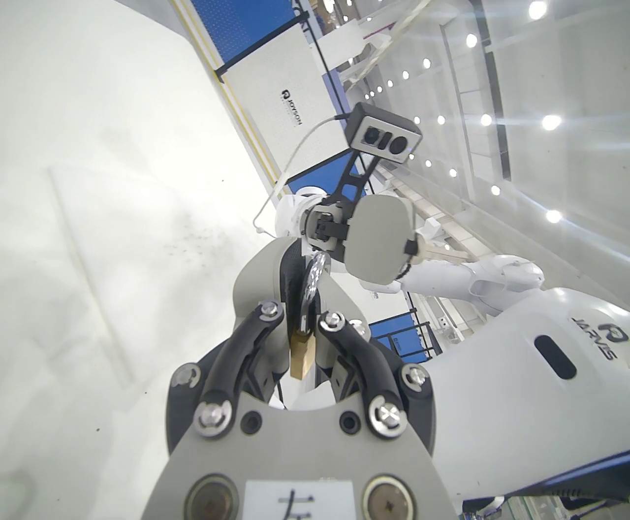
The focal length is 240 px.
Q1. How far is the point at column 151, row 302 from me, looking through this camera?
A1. 23.6 centimeters

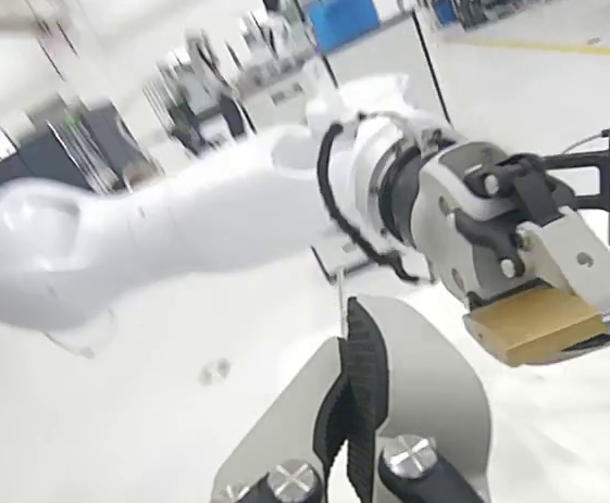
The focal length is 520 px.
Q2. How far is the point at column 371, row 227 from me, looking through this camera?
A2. 31.2 centimeters

